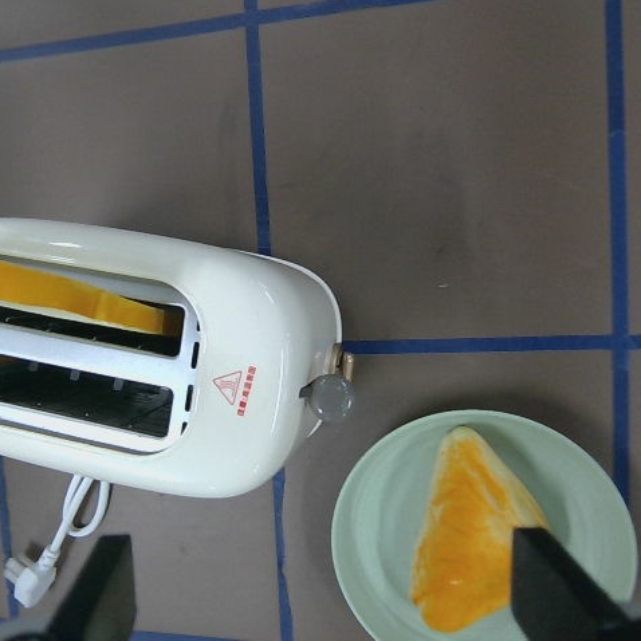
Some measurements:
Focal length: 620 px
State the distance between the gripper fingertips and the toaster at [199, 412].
Approximately 15.4 cm.
